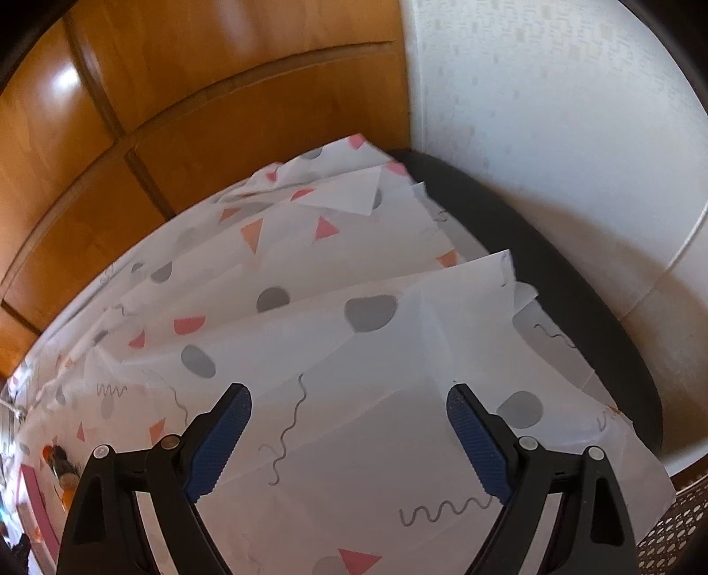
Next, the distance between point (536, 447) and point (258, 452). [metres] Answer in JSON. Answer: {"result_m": 0.172}
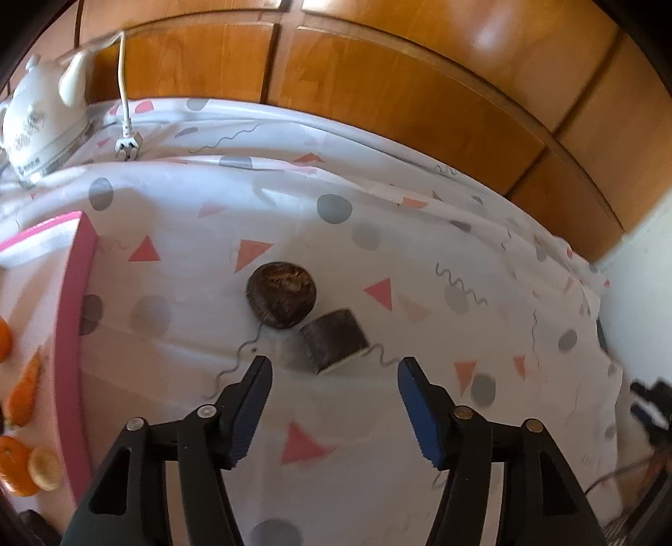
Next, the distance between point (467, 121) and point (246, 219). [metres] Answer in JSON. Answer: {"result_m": 0.299}
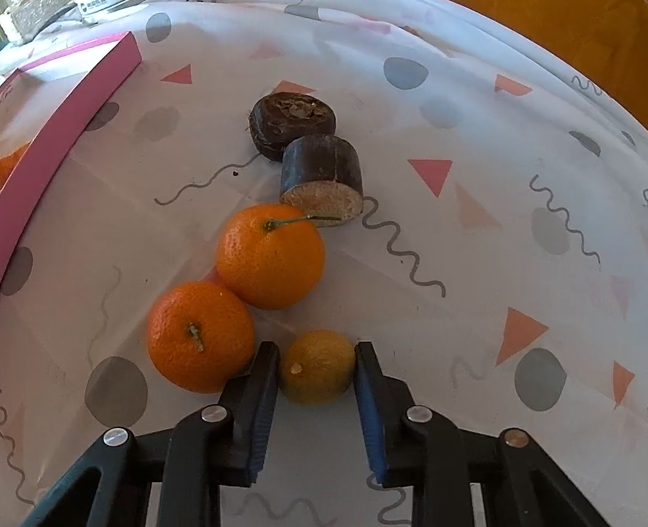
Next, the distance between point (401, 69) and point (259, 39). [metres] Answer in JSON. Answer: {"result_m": 0.111}
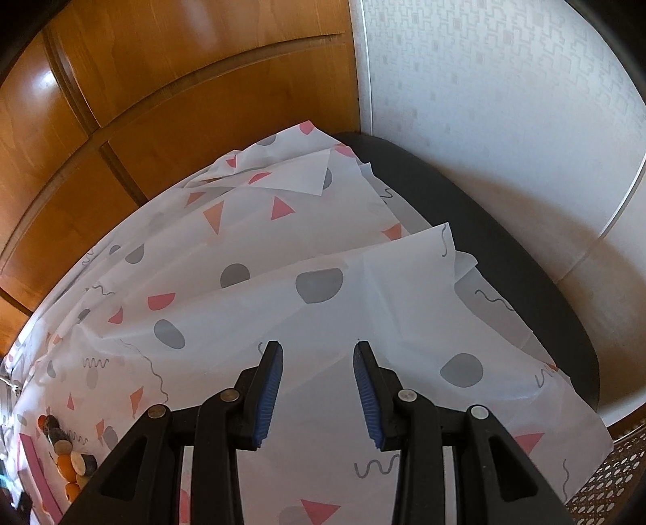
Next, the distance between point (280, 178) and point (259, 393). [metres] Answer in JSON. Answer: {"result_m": 0.226}
